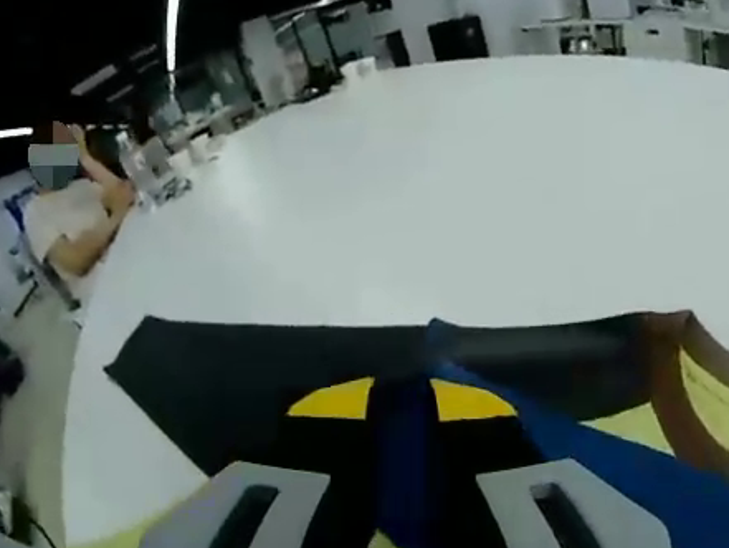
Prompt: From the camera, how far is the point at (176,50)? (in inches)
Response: 162.4 in.

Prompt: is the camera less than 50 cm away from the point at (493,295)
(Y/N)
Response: Y.

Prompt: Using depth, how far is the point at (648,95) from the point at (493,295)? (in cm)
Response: 45.4 cm.

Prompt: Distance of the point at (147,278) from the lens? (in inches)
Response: 17.4 in.

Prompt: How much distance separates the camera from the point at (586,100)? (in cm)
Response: 39.0 cm.

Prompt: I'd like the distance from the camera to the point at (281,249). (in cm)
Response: 35.5 cm.

